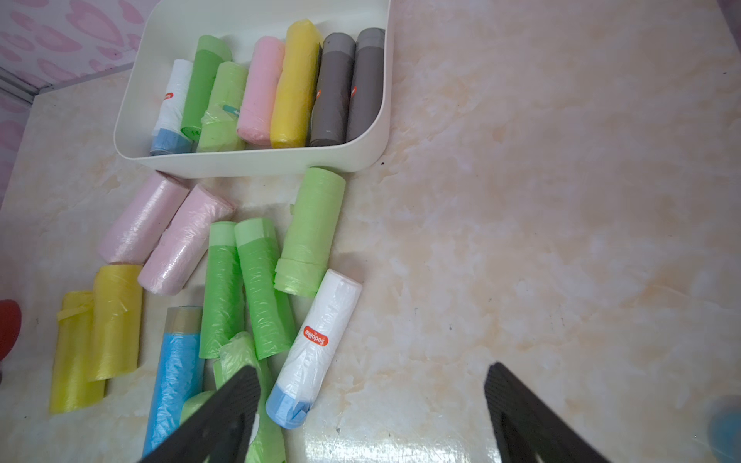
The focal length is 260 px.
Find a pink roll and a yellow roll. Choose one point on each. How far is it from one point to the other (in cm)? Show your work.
Pink roll: pixel (178, 251), depth ≈ 31.8 cm
Yellow roll: pixel (297, 84), depth ≈ 32.6 cm
Difference across the image ≈ 24.2 cm
Depth difference = 32.6 - 31.8 = 0.8 cm
Distance = √(difference across the image² + depth difference²) = √(24.2² + 0.8²) = 24.2 cm
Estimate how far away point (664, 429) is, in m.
0.222
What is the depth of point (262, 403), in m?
0.262
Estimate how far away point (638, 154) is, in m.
0.272
